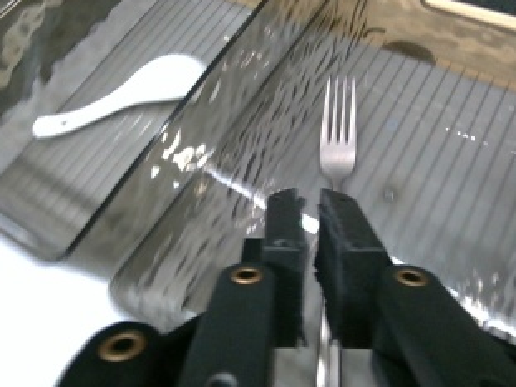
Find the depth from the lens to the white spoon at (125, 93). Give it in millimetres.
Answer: 270 millimetres.
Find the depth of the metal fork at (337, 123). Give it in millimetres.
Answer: 247 millimetres.
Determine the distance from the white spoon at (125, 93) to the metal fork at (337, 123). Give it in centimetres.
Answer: 15.9 centimetres.
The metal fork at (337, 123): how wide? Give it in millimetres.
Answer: 23 millimetres.
